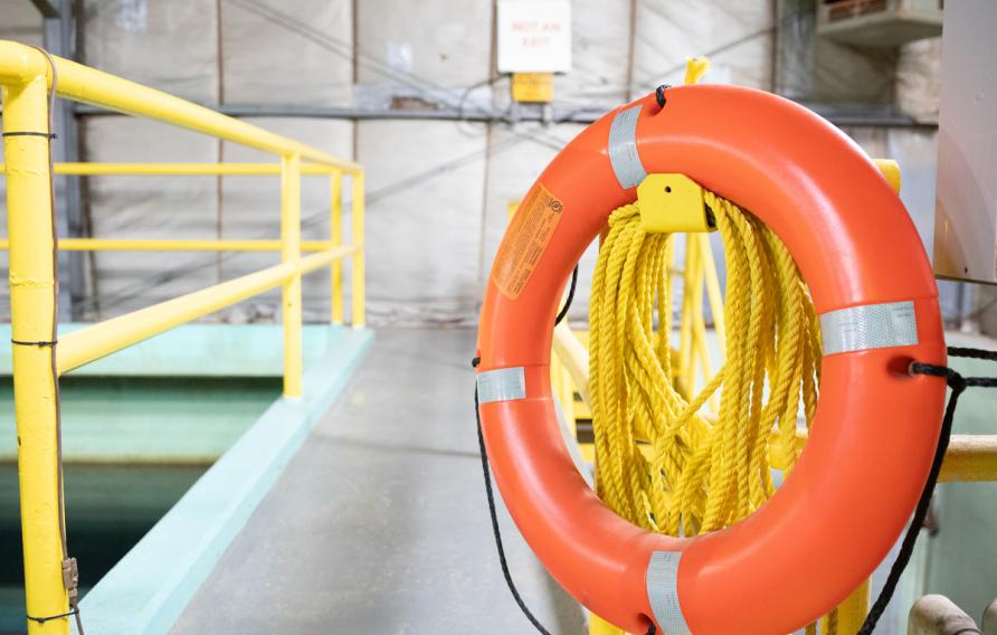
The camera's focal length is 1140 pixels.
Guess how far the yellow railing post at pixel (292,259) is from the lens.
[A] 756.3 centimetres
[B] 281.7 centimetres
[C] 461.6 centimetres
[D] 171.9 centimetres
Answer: C
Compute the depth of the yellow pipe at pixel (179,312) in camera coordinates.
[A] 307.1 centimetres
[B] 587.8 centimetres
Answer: A
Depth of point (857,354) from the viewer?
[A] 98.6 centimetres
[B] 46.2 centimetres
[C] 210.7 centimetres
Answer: C
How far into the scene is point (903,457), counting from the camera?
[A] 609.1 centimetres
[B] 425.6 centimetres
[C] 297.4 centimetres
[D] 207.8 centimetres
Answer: D
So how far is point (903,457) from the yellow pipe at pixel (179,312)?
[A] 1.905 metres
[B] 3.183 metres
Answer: A
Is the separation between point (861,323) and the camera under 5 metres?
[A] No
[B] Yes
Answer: B
